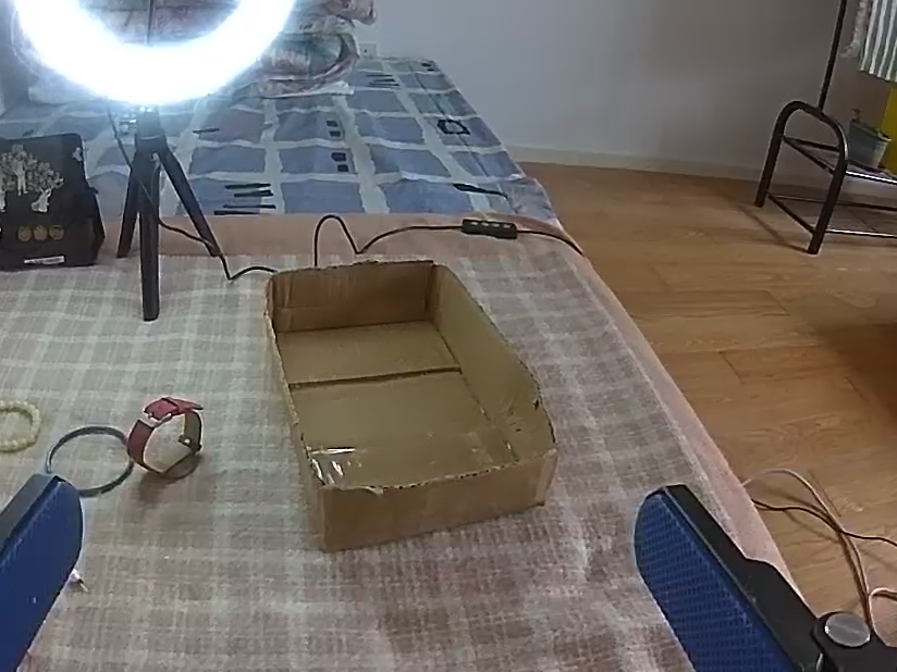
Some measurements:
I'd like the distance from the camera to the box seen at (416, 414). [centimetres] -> 53.3
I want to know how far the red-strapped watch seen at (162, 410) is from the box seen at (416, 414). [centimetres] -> 20.2
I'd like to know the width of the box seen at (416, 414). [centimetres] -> 18.8
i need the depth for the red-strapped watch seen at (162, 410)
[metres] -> 0.453
